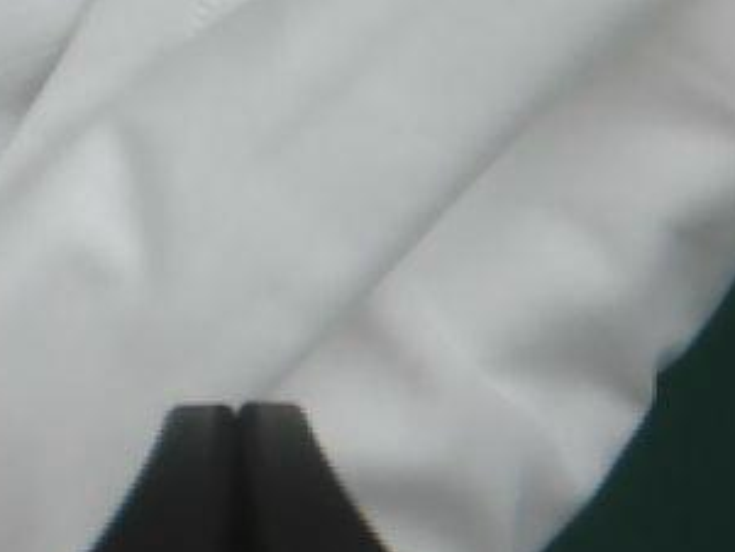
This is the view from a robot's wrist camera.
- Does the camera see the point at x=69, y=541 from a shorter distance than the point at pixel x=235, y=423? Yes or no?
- No
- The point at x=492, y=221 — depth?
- Approx. 23.9 centimetres
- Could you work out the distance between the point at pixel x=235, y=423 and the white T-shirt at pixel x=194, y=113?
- Approx. 11.0 centimetres
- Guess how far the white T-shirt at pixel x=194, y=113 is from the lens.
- Approx. 21.1 centimetres
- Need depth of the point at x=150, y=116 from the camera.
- Approx. 20.7 centimetres
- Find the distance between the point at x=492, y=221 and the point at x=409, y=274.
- Approx. 2.2 centimetres
